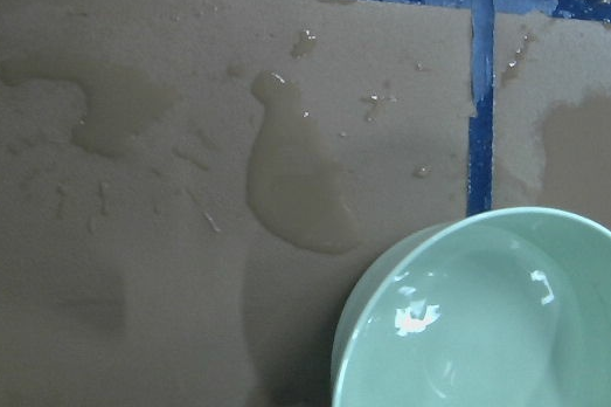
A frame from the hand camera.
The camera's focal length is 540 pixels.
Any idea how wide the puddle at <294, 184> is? 3.1 cm
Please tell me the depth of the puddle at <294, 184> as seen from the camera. 19.3 cm
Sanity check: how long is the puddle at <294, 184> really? 6.6 cm
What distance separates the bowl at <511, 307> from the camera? 20.6 cm
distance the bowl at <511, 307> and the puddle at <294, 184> 9.5 cm
